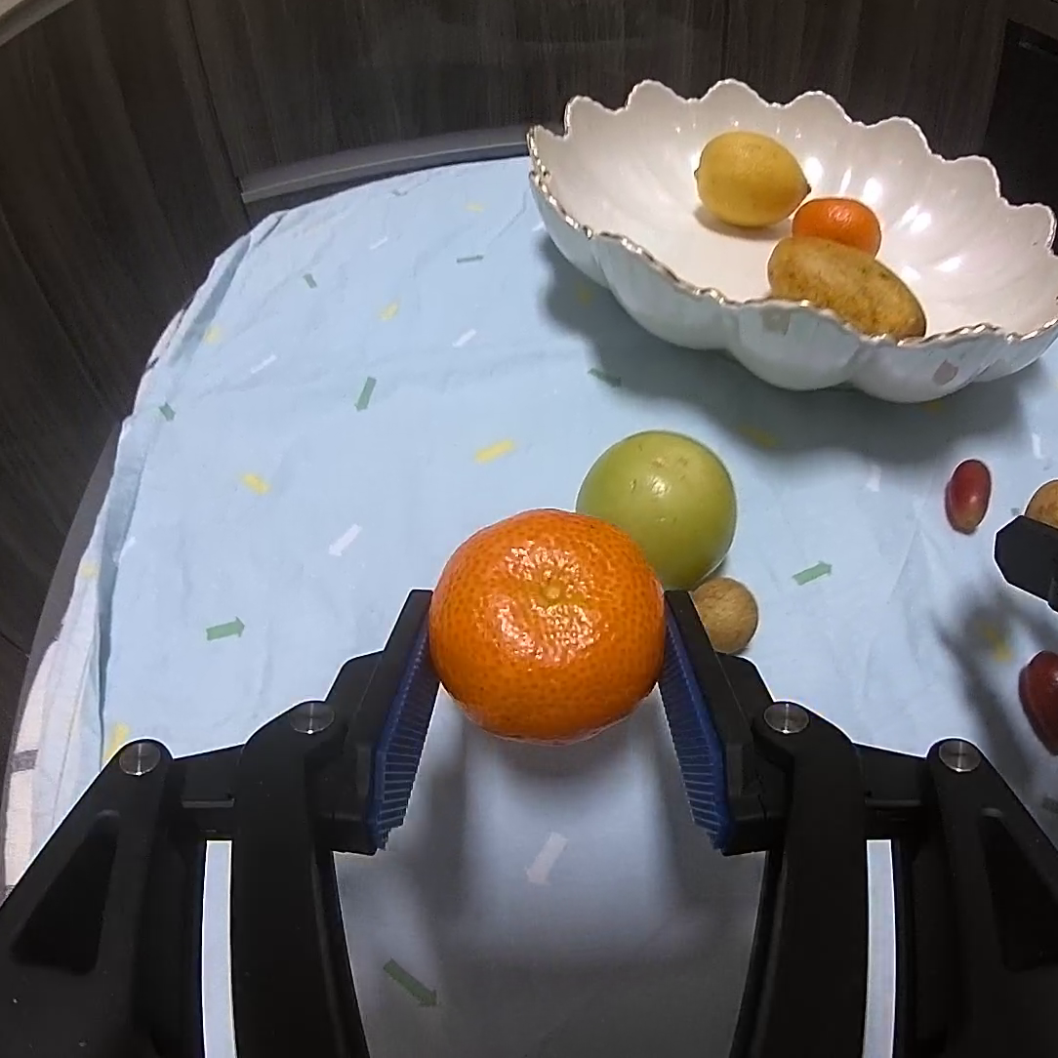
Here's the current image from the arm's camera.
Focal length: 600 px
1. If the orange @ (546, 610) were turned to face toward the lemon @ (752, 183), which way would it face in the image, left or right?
right
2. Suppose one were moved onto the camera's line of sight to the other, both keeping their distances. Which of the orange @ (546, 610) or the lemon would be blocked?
the lemon
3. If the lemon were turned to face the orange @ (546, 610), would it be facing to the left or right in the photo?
left
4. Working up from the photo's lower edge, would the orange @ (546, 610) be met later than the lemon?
no
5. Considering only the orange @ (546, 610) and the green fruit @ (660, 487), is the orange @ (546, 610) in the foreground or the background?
the foreground
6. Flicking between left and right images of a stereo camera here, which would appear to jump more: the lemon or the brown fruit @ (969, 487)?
the brown fruit
